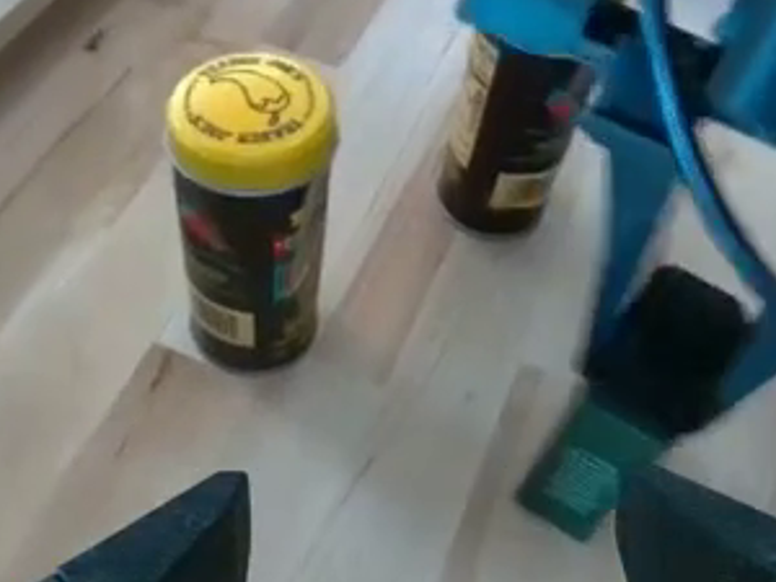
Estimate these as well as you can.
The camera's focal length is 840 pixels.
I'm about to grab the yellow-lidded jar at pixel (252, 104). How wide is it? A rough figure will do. My estimate is 2 inches.
